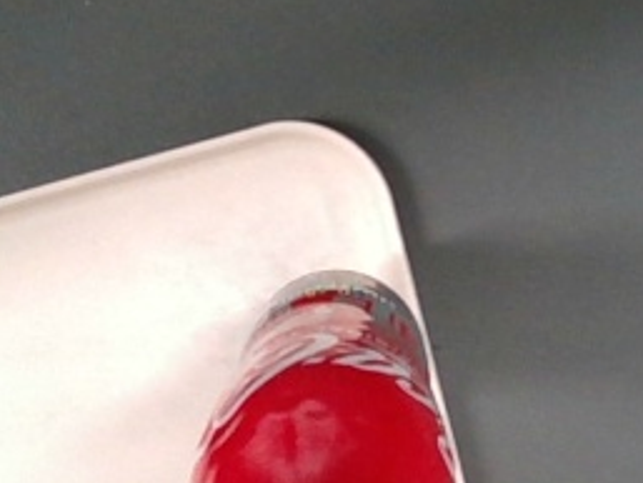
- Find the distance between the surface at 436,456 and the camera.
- 16.3 centimetres
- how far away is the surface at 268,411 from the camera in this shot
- 16.3 centimetres
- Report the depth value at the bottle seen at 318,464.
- 15.0 centimetres
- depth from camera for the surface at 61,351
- 35.0 centimetres
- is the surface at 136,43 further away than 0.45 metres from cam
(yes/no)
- no
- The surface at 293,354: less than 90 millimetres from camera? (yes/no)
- no
